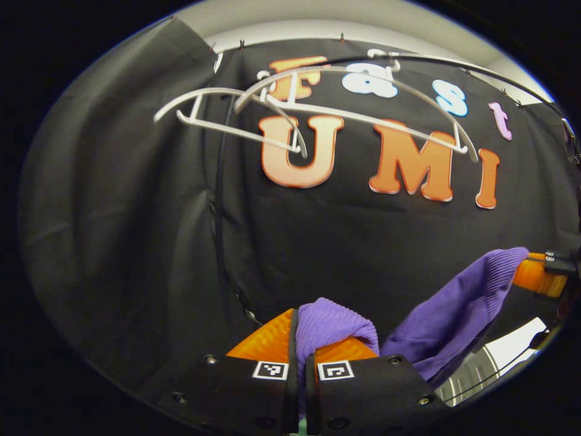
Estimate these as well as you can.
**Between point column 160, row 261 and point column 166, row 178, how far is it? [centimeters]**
It's about 31 centimeters.

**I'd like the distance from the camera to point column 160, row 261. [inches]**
I'd estimate 20 inches.

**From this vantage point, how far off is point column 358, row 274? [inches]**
Point column 358, row 274 sits about 28 inches away.

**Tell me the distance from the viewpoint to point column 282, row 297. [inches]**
That's 33 inches.

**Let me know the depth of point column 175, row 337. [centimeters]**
Somewhere near 49 centimeters.

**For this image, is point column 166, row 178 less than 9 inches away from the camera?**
nope

